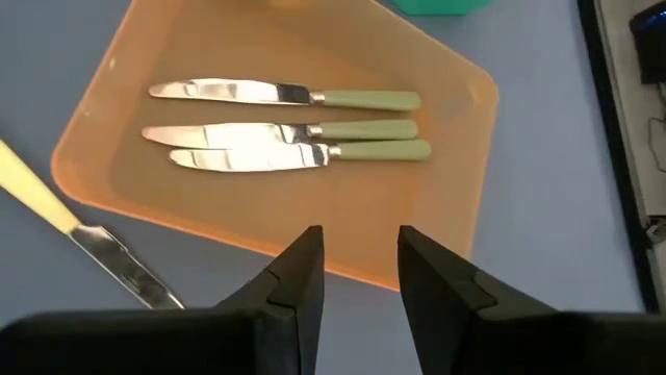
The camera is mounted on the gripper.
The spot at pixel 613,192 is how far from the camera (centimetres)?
The depth is 43.2 cm.

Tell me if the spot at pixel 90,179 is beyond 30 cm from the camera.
no

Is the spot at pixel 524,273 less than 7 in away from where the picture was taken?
no

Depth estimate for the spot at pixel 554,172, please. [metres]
Looks like 0.391 m.

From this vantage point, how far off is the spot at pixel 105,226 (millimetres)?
213 mm or so.

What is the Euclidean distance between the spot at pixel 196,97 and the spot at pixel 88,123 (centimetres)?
approx 6.8 cm

